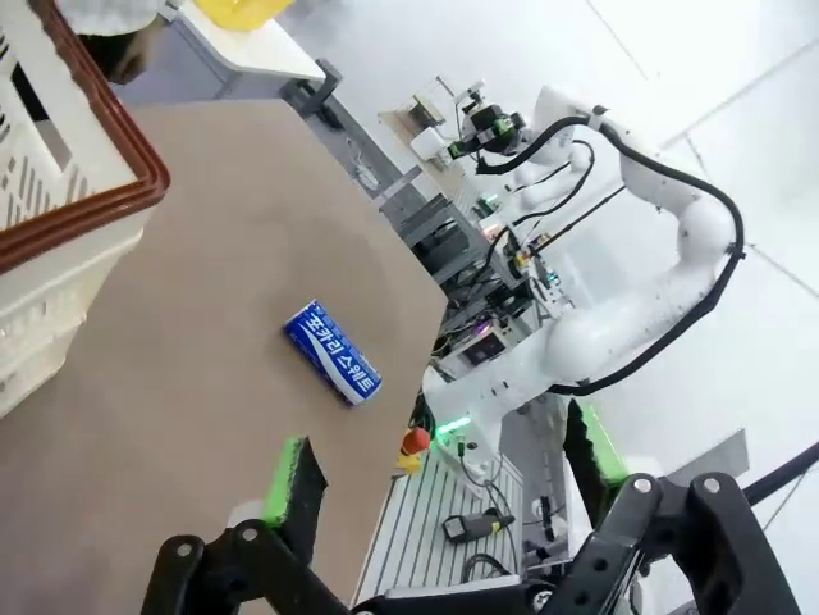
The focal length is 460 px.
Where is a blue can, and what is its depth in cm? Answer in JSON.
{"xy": [314, 332], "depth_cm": 52.7}
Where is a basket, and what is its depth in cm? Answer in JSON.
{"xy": [83, 180], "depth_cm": 21.1}
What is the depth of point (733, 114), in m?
3.152
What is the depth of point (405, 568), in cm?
66.9
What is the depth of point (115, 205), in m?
0.176
